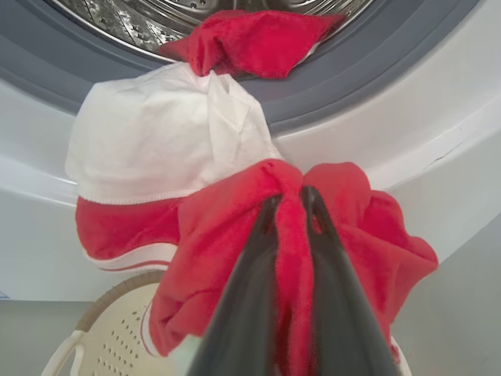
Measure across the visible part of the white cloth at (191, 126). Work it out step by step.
True size ≈ 13.0 cm
Edges: (67, 159), (261, 108)
Apparent size = sqrt((261 - 67)^2 + (159 - 108)^2) = 201 px
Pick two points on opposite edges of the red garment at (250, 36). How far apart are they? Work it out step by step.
True size ≈ 4.1 cm
Edges: (249, 73), (251, 13)
Apparent size = sqrt((251 - 249)^2 + (73 - 13)^2) = 60 px
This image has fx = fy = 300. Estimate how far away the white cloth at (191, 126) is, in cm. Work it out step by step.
Distance from the camera = focal length * true size / apparent size = 300 * 13.0 / 201 = 19.4 cm
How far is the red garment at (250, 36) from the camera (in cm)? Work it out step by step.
Distance from the camera = focal length * true size / apparent size = 300 * 4.1 / 60 = 20.5 cm
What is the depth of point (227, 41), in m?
0.206
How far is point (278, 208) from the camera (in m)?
0.089
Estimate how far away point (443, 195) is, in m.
0.261
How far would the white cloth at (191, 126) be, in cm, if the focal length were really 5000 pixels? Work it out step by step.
Distance from the camera = focal length * true size / apparent size = 5000 * 13.0 / 201 = 323.4 cm
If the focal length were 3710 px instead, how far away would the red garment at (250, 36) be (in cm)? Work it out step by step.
Distance from the camera = focal length * true size / apparent size = 3710 * 4.1 / 60 = 253.5 cm
